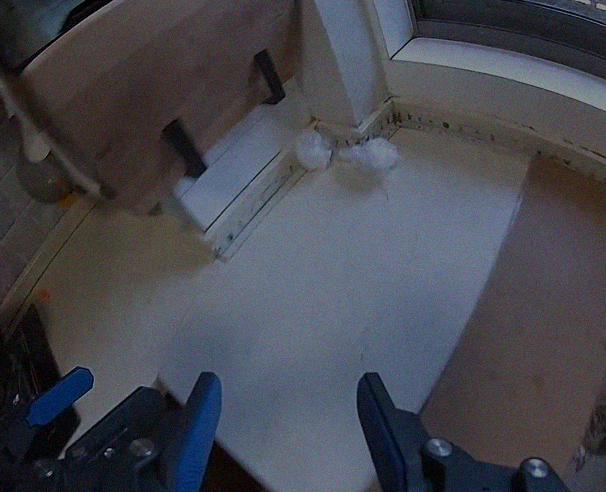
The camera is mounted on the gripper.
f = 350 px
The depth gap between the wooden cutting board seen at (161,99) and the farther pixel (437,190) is twelve centimetres.
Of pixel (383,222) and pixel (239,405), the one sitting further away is pixel (383,222).
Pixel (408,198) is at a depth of forty-three centimetres.
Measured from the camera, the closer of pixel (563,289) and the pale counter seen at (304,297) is pixel (563,289).
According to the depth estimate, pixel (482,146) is forty-four centimetres from the camera.
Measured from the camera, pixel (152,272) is fifty-three centimetres away.
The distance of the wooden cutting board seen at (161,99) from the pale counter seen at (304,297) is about twenty-seven centimetres.
